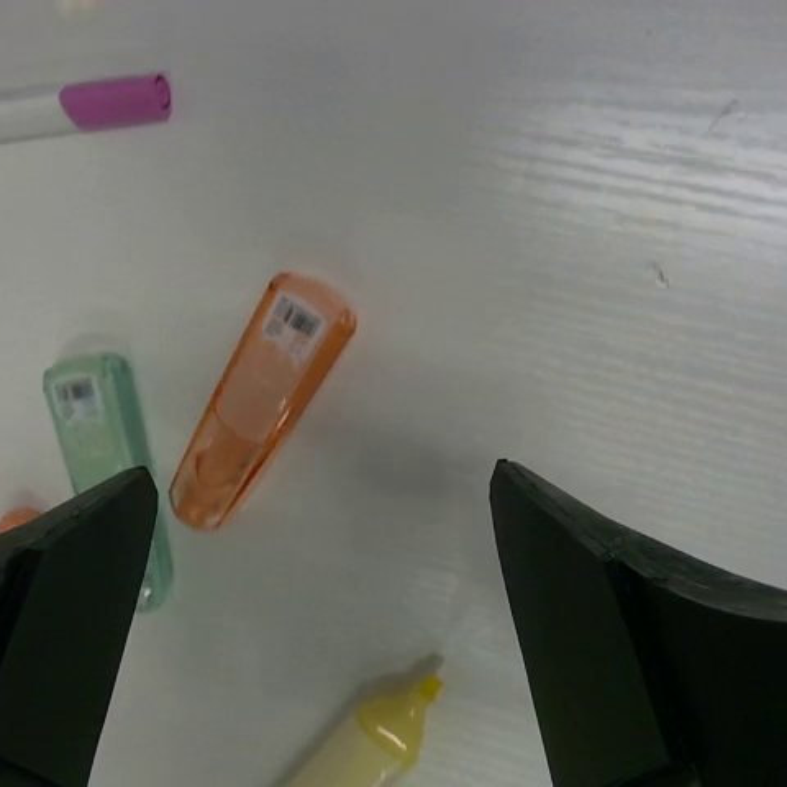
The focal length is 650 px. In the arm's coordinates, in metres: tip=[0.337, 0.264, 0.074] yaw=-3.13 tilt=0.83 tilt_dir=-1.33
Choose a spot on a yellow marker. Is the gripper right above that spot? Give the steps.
Yellow marker: pixel (376, 745)
Spot straight below the gripper: (363, 451)
Error right in the picture ≈ 0.004 m
Error up in the picture ≈ -0.089 m
Picture right, in the arm's axes = (cos(yaw), sin(yaw)) = (cos(-3.13), sin(-3.13)) = (-1.000, -0.012)
Picture up, in the arm's axes = (-sin(yaw), cos(yaw)) = (0.012, -1.000)
Move = error right × picture right + error up × picture up = 0.004 × (-1.000, -0.012) + (-0.089) × (0.012, -1.000) = (-0.005, 0.089) m
New position = tip + move = (0.337, 0.264) + (-0.005, 0.089) = (0.332, 0.353) m
Length of the move = √((-0.005)² + 0.089²) = 0.089 m
Lined up (within 0.02 m)? 0.089 ≥ 0.02, so no
